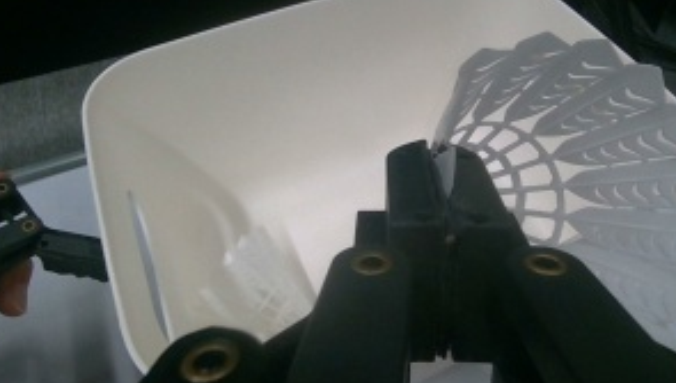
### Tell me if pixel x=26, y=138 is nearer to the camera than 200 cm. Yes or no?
Yes.

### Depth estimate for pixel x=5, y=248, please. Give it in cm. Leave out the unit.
21.9

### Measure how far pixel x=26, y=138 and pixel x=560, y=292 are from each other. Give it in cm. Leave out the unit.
146.7

